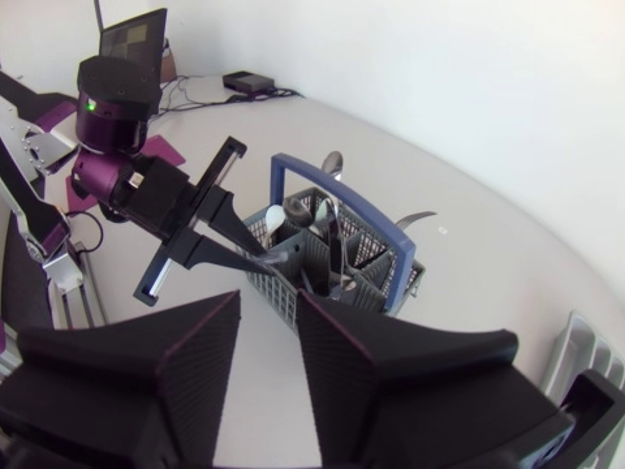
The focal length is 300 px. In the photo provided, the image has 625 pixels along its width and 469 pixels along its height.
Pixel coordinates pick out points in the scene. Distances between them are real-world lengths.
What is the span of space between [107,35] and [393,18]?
122.2 centimetres

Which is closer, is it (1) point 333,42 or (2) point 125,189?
(2) point 125,189

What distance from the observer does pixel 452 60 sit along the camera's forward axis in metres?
0.606

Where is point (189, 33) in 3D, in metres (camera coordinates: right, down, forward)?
(-0.749, -1.297, 1.457)

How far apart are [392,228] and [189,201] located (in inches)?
7.16

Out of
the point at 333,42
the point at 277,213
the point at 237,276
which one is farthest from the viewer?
the point at 333,42

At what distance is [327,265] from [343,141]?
1.753 feet

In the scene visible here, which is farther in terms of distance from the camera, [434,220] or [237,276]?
[434,220]

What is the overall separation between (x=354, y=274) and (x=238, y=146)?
0.199 metres

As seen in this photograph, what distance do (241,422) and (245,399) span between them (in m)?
0.034

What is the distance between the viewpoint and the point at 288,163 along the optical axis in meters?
0.345

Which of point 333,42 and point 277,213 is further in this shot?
point 333,42

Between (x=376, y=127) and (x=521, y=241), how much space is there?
57.2cm

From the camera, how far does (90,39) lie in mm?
1472

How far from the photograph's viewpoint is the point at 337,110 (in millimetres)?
992

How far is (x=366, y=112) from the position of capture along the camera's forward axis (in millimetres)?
911

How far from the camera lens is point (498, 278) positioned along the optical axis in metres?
0.497

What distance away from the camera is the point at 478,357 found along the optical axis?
0.134ft

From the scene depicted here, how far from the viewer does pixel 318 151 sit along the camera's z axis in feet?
2.547

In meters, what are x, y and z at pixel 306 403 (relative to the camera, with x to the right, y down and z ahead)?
(-0.001, 0.221, 0.344)

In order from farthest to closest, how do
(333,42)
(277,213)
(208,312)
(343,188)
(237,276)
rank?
(333,42) → (237,276) → (277,213) → (343,188) → (208,312)

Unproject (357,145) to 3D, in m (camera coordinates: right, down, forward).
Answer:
(0.132, -0.250, 0.808)

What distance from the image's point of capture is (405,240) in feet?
0.873
